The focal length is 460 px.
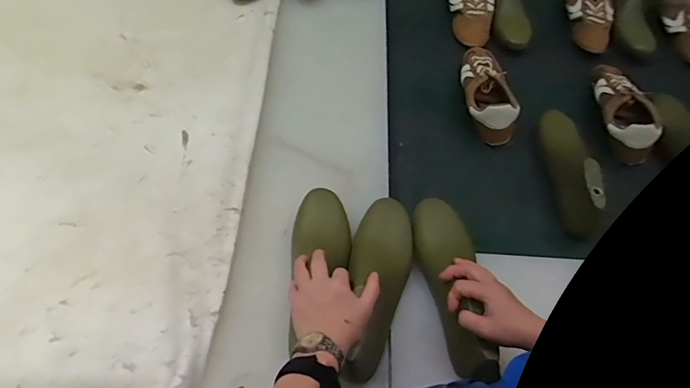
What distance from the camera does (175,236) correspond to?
692mm

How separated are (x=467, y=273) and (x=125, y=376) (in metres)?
0.46

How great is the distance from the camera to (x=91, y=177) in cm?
75.4

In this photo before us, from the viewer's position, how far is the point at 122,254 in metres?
0.68

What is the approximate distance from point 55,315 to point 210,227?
0.775 ft

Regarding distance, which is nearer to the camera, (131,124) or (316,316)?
(316,316)

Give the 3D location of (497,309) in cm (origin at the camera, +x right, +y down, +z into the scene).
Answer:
(17.8, 13.5, 53.4)

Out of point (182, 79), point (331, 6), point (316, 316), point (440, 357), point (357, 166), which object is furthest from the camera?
point (331, 6)

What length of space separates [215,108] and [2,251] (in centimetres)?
40.1

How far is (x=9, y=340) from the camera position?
0.61 m

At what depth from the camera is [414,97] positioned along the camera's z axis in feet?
3.03

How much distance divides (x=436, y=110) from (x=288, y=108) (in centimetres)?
29.6

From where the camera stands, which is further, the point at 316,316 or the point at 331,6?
the point at 331,6

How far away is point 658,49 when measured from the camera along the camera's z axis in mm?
1080

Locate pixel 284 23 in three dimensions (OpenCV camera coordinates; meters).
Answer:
(-0.129, -0.365, 0.979)

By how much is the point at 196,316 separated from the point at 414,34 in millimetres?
764

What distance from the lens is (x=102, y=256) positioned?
67.4 centimetres

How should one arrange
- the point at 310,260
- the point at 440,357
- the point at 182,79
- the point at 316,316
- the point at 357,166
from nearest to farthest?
the point at 316,316
the point at 310,260
the point at 440,357
the point at 357,166
the point at 182,79

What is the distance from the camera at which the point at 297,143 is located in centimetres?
81.0

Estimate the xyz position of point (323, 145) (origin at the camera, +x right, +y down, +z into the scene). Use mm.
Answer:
(-38, -86, 811)

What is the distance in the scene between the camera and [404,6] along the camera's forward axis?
1.10 meters

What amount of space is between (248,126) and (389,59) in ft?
1.13
